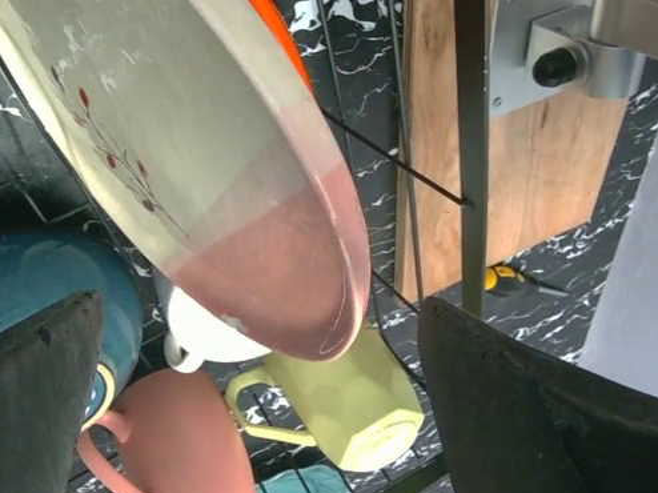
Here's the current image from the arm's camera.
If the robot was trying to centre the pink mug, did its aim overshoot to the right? yes
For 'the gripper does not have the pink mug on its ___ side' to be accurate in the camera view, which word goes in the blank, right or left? right
